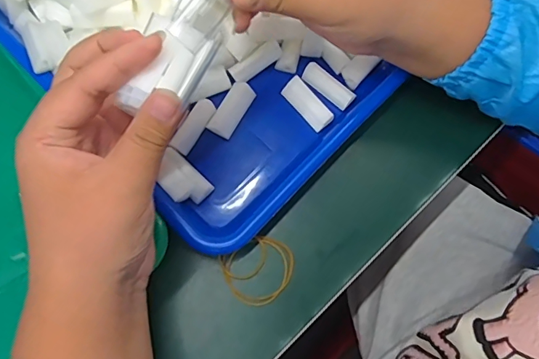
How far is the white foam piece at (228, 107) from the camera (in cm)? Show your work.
Edges: (248, 84), (216, 135)
Physical size: about 4.8 cm
Apparent size = sqrt((248 - 216)^2 + (135 - 84)^2) = 60 px
Focal length: about 440 px
Depth = focal length * physical size / apparent size = 440 * 4.8 / 60 = 35.2 cm
